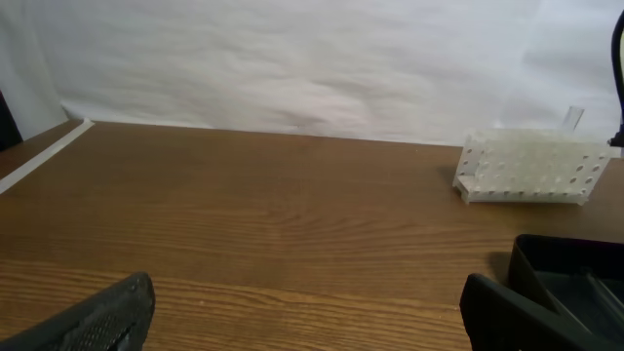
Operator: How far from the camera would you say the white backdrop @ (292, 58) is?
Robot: 57.6 centimetres
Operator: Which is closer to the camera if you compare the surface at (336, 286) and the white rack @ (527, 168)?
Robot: the surface at (336, 286)
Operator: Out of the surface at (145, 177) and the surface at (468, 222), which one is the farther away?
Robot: the surface at (145, 177)
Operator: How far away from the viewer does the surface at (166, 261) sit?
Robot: 33.5 centimetres
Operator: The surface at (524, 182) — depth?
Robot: 43.4 centimetres
